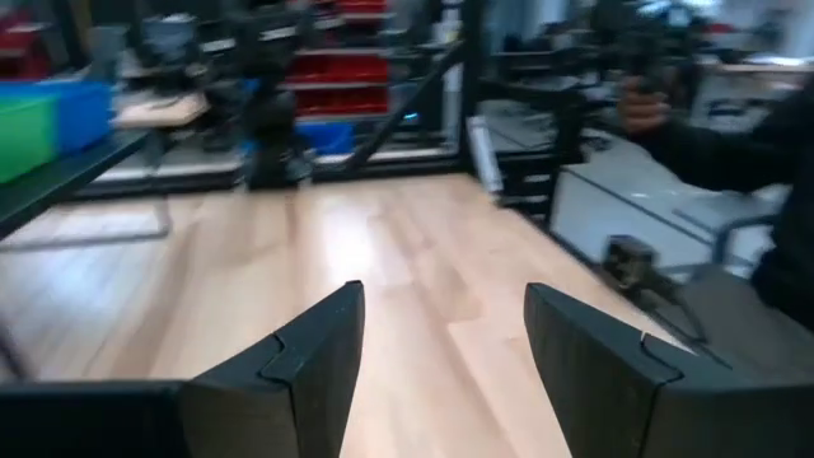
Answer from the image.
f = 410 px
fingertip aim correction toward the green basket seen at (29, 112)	left: 344 millimeters and up: 33 millimeters
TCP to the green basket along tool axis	273 millimeters
